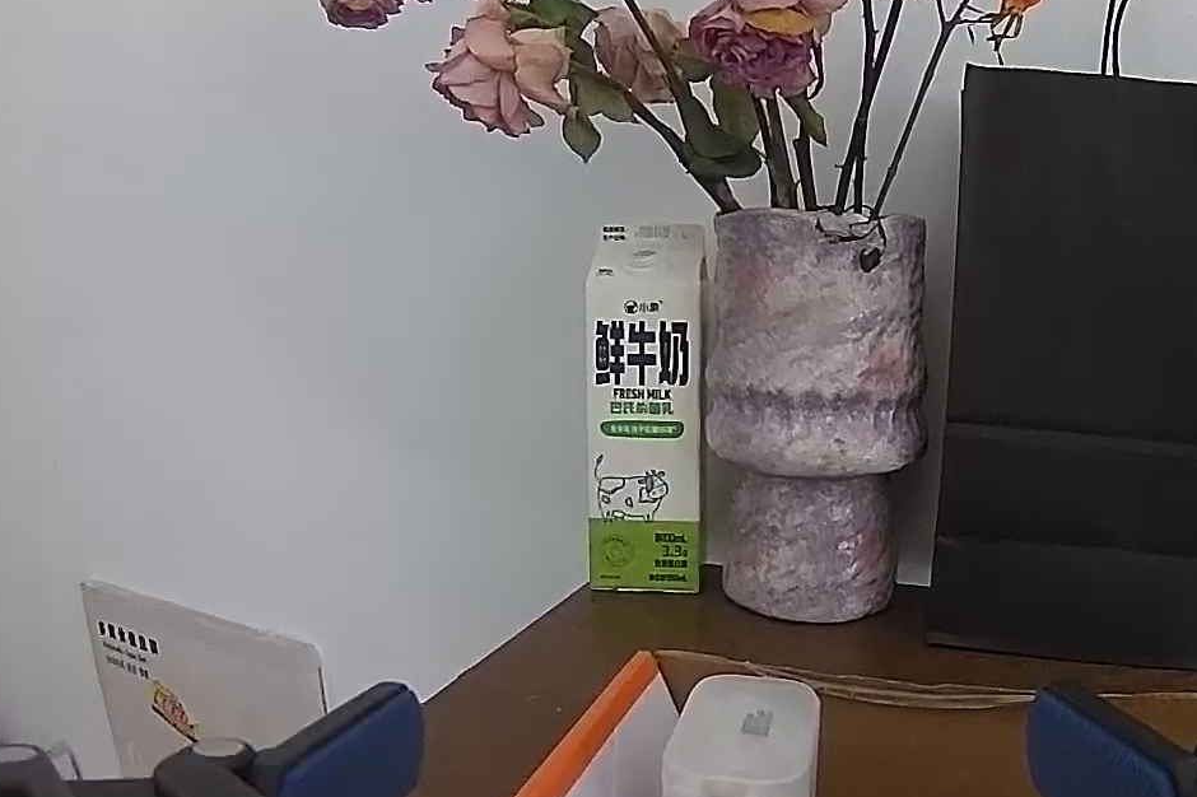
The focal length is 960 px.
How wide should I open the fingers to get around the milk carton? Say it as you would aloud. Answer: seventy-one millimetres
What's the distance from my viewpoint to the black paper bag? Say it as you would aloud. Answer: four hundred sixty-nine millimetres
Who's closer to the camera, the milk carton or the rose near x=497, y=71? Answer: the rose
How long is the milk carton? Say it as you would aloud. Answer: two hundred thirty-four millimetres
